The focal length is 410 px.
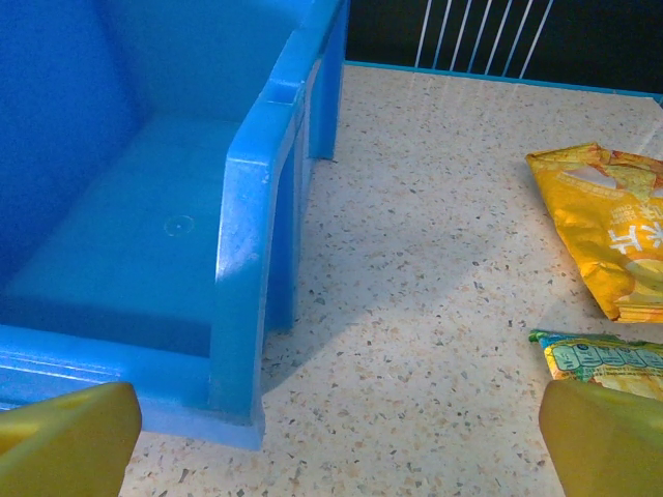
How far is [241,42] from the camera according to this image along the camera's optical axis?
0.835ft

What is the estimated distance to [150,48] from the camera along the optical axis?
25.6 cm

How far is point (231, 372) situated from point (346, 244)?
0.433 ft

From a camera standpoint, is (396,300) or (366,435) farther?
(396,300)

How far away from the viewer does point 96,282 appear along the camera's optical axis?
19.4 centimetres

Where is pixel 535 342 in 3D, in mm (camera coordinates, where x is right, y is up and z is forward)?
(97, -43, 193)

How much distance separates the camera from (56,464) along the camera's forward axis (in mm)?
68

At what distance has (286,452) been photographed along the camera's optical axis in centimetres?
15.3

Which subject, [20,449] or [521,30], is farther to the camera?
[521,30]

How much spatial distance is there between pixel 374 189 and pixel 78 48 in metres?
0.184

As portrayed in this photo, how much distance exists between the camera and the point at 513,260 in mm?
229

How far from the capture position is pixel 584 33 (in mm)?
392

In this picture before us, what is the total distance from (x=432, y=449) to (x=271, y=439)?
0.062m

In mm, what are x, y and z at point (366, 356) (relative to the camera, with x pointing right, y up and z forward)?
(15, -47, 182)

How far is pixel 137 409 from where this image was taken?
0.093 m

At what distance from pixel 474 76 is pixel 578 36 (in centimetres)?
10.8

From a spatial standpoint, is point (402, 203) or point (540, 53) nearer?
point (402, 203)

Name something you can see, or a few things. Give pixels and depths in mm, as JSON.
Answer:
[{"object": "green snack packet", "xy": [605, 362], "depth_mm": 165}, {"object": "yellow snack packet", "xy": [605, 229], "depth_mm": 225}]
